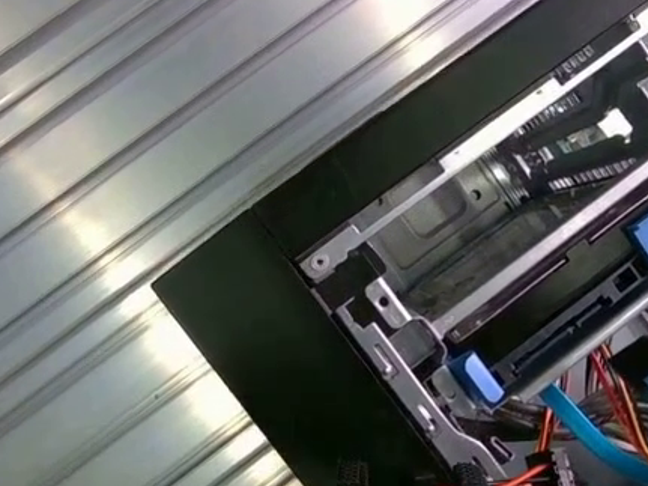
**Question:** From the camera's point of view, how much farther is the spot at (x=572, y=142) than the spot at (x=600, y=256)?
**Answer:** 8.2 centimeters

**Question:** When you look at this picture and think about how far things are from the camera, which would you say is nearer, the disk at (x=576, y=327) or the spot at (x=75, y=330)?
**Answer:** The disk at (x=576, y=327)

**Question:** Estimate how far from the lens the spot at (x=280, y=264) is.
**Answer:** 16.9 centimeters

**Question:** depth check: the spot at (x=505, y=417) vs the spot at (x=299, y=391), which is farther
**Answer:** The spot at (x=505, y=417)

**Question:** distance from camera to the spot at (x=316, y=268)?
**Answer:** 17.5 centimeters

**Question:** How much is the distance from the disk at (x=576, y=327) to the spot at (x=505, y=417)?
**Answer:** 9.8 centimeters

